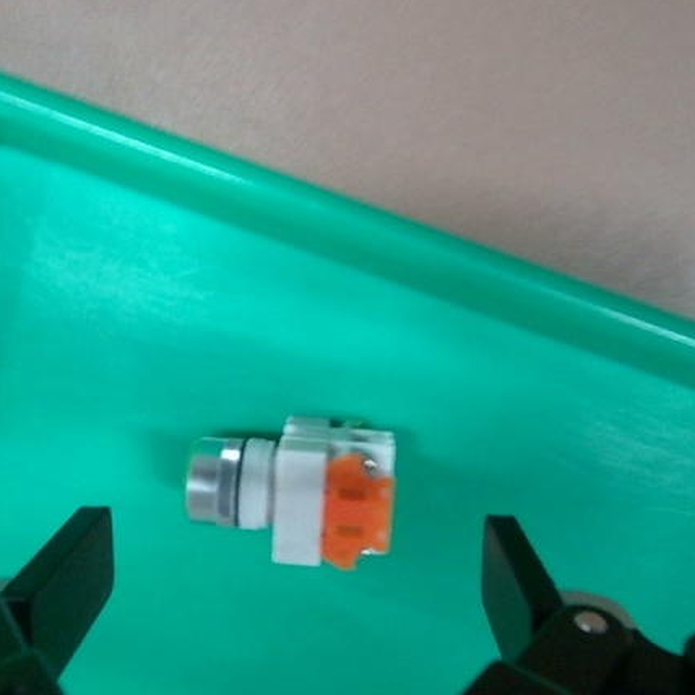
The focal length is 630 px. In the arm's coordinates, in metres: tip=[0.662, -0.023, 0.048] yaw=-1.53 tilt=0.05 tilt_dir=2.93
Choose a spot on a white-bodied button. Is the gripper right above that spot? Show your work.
White-bodied button: pixel (291, 494)
Where the gripper would land: (303, 515)
Gap right in the picture ≈ -0.004 m
Gap up in the picture ≈ 0.006 m
Picture right, in the arm's axes = (cos(yaw), sin(yaw)) = (cos(-1.53), sin(-1.53)) = (0.041, -0.999)
Picture up, in the arm's axes = (-sin(yaw), cos(yaw)) = (0.999, 0.041)
Move = gap right × picture right + gap up × picture up = -0.004 × (0.041, -0.999) + 0.006 × (0.999, 0.041) = (0.006, 0.004) m
Goal = tip + move = (0.662, -0.023) + (0.006, 0.004) = (0.668, -0.019) m
Length of the move = √(0.006² + 0.004²) = 0.007 m
Lined up (within 0.02 m)? 0.007 < 0.02, so yes
